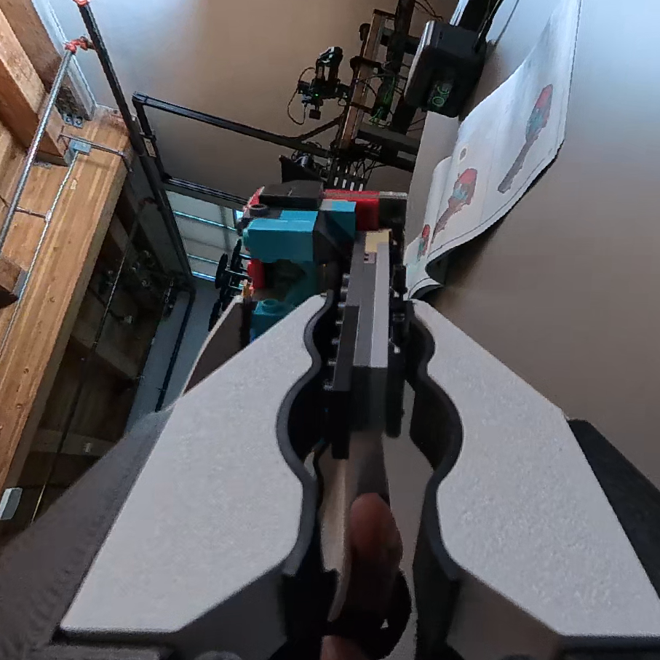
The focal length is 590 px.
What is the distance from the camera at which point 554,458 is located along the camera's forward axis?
85 mm

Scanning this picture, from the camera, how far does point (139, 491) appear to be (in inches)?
3.20

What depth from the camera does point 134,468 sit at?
86 millimetres

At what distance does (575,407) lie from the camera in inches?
8.17
